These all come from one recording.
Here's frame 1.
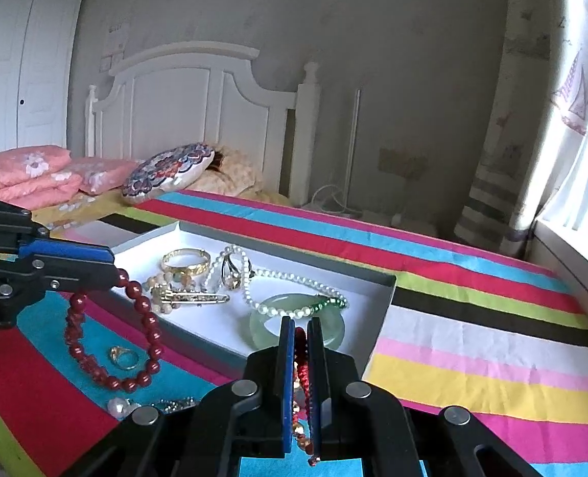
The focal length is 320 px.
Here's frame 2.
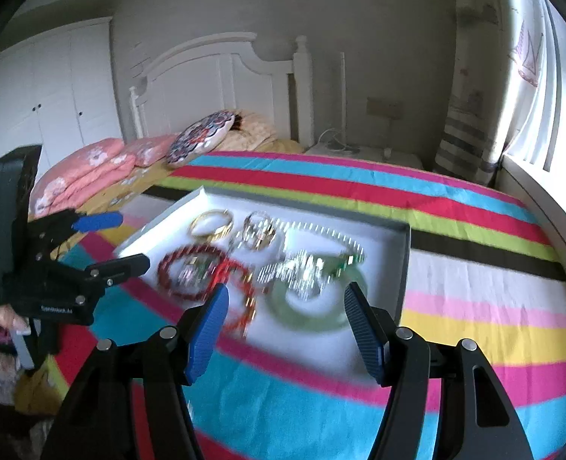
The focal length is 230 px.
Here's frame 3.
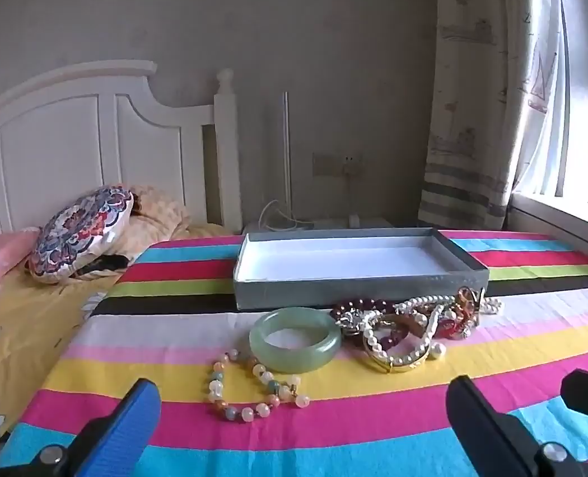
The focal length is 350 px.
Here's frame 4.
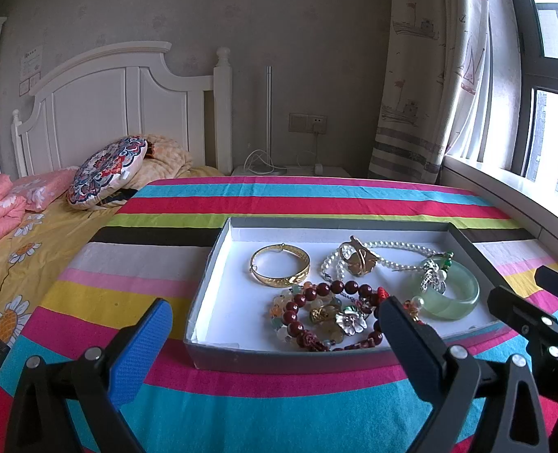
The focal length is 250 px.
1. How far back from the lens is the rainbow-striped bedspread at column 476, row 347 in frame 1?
Roughly 254 millimetres from the viewpoint.
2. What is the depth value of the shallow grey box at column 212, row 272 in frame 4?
Maybe 211 millimetres.
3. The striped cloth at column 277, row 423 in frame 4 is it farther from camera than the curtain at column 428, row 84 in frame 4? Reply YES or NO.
NO
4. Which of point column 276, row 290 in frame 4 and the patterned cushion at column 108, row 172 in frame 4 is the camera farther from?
My answer is the patterned cushion at column 108, row 172 in frame 4.
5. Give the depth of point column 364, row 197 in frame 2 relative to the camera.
It's about 337 millimetres away.
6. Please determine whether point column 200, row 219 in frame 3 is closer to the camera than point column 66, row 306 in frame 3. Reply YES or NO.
NO
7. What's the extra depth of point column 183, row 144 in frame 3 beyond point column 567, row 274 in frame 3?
733 millimetres farther.
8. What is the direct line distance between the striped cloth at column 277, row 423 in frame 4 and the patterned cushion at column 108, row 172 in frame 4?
Around 856 millimetres, point to point.
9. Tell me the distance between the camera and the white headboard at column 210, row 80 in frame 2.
About 1123 millimetres.
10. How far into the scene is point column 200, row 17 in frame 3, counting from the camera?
1041 millimetres.
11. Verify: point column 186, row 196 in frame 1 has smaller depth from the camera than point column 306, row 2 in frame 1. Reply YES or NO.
YES
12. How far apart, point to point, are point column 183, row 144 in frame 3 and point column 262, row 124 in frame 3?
Just about 285 millimetres.
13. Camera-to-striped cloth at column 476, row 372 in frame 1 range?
221 millimetres from the camera.
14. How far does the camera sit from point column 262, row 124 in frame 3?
Depth: 1167 millimetres.
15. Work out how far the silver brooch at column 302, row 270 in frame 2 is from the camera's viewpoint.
189 millimetres from the camera.
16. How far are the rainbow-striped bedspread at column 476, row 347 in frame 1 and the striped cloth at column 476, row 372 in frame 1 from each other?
39 millimetres
